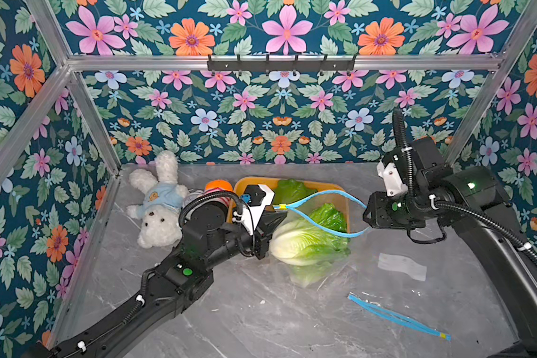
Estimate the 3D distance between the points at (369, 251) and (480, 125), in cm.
53.7
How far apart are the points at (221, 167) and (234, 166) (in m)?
0.047
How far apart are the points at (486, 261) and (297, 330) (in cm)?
52.5
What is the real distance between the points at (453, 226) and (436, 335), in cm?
50.9
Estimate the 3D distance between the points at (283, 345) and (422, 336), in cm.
34.8
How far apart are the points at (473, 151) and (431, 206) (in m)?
0.797
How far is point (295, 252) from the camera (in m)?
0.747
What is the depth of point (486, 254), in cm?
45.6
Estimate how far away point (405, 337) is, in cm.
86.0
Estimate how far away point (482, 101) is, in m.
1.028
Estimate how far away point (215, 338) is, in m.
0.858
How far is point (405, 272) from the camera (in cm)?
95.5
